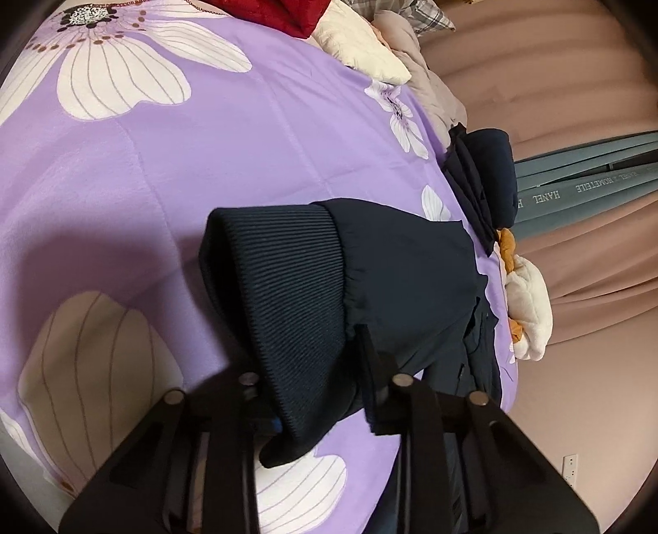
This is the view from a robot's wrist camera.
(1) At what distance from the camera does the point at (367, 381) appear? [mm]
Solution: approx. 83 millimetres
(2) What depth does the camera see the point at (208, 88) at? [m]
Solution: approx. 0.129 metres
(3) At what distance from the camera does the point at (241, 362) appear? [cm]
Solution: approx. 10.8 centimetres
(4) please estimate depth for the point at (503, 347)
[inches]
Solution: approx. 30.5 inches
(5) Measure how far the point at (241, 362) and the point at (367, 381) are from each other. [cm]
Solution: approx. 6.0 centimetres
